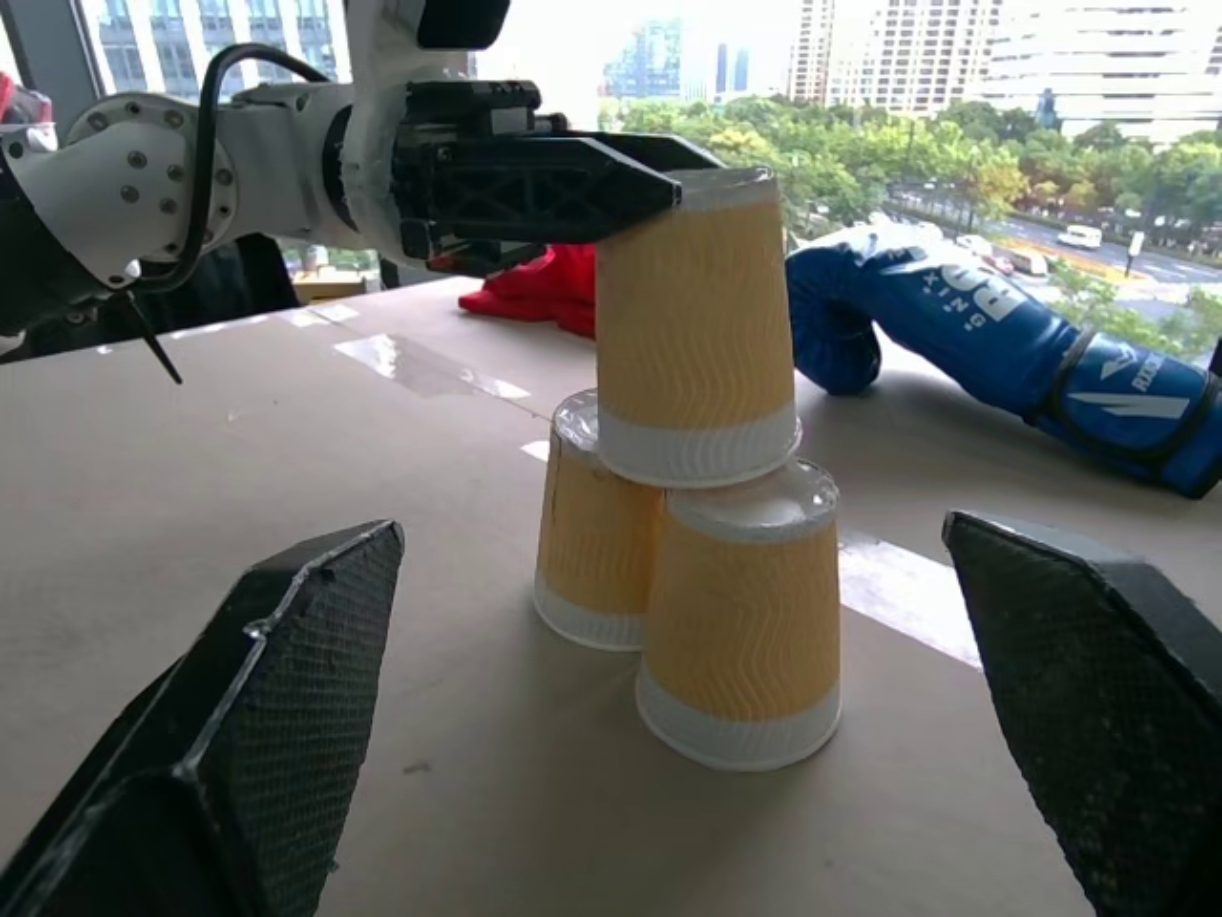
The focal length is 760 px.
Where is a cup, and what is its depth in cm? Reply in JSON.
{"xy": [739, 667], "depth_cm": 22.8}
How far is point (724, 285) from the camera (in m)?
0.208
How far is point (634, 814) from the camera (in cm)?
22.3
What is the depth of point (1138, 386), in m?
0.399
